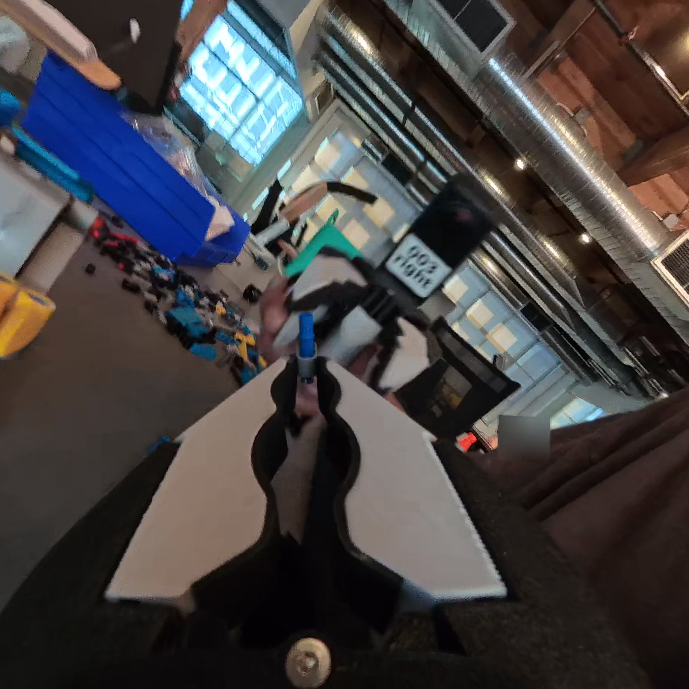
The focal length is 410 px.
Weighing point x=415, y=44 against point x=99, y=127 for camera distance, the nearer is point x=99, y=127.
In camera coordinates, point x=93, y=138 has a depth of 22 in.
Of point x=13, y=319 and point x=498, y=52, the camera is farther from point x=498, y=52.
